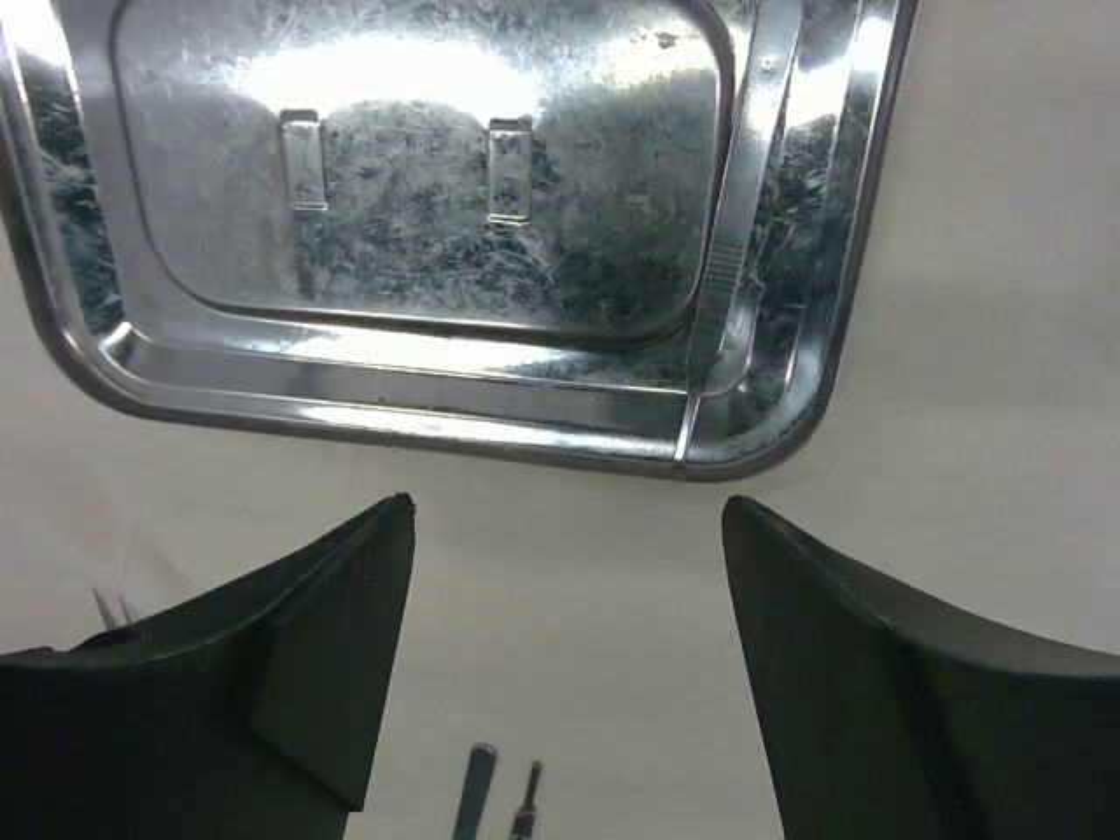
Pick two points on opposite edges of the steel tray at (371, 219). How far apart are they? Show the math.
True size ~ 25.9 cm
Edge pixels: (13, 238), (861, 238)
Size in pixels = 861 - 13 = 848 px
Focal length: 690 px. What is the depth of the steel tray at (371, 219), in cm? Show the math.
Depth = focal length * true size / size in pixels = 690 * 25.9 / 848 = 21.1 cm
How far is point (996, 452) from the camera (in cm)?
20.0
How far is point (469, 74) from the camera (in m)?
0.181
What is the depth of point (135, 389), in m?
0.242
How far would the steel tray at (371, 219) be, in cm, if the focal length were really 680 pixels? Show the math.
Depth = focal length * true size / size in pixels = 680 * 25.9 / 848 = 20.8 cm
